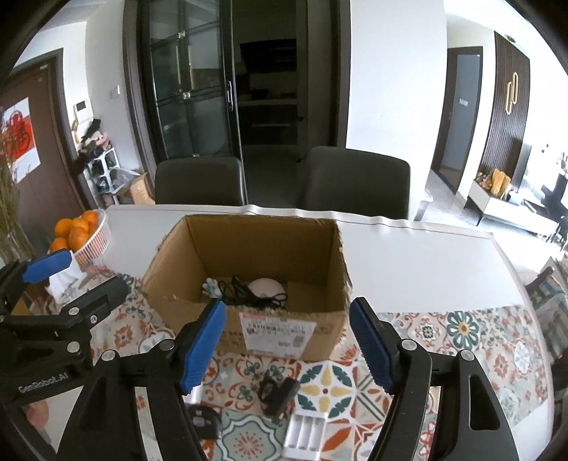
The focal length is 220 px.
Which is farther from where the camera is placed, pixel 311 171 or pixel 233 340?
pixel 311 171

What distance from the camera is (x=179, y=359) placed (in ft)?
0.226

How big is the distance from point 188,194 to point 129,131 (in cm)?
133.8

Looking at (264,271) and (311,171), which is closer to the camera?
(264,271)

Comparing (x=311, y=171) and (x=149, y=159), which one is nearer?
(x=311, y=171)

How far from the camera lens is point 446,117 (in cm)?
231.3

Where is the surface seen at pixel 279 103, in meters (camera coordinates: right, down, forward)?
(-0.104, -1.922, 2.540)

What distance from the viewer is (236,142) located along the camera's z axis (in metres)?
1.400

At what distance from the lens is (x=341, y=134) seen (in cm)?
117.0

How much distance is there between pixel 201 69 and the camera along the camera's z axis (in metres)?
1.043

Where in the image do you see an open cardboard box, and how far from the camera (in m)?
(291, 336), 0.227 m

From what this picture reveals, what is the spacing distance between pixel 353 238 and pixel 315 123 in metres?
1.183

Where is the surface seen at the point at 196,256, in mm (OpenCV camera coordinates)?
(-160, 21, 366)

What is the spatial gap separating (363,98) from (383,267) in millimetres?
1074

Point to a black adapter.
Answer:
(279,395)

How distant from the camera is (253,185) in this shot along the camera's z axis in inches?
89.26

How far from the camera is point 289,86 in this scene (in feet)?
7.735

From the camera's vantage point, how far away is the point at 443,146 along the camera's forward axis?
2.620m

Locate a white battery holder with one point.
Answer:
[305, 437]

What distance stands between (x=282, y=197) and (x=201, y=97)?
3.881 ft
